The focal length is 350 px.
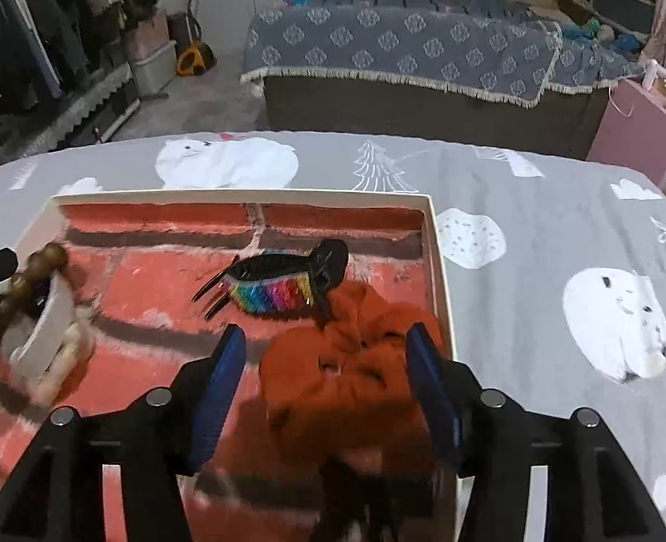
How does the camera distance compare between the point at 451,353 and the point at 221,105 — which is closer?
the point at 451,353

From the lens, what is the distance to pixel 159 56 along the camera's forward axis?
2.16m

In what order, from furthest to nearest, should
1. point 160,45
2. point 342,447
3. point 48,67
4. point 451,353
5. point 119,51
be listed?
point 160,45, point 119,51, point 48,67, point 451,353, point 342,447

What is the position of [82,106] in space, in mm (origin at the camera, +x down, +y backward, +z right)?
(-942, -1469, -1482)

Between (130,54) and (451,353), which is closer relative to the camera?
(451,353)

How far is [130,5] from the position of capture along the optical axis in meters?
1.43

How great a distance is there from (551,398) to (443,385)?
0.12 meters

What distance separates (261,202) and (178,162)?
141mm

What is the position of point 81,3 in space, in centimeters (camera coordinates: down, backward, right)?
(-141.0, -104.5, -135.7)

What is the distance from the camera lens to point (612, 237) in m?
0.23

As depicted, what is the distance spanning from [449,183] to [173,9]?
3.53 m

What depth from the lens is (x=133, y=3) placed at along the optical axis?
56.60 inches

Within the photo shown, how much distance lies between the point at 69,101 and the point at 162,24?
131.2cm

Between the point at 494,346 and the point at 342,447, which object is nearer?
the point at 342,447

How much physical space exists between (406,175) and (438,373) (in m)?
0.22

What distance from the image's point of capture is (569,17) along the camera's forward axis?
183.0 centimetres

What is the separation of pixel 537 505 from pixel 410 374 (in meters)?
0.12

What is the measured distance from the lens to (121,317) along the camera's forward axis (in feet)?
0.66

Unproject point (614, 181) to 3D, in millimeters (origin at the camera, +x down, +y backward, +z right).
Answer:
(-91, -277, 313)

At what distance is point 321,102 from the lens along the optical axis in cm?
129.3

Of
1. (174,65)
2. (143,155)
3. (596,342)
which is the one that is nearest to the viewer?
(596,342)

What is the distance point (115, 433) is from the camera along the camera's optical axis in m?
0.07

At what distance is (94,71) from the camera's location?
4.942 ft
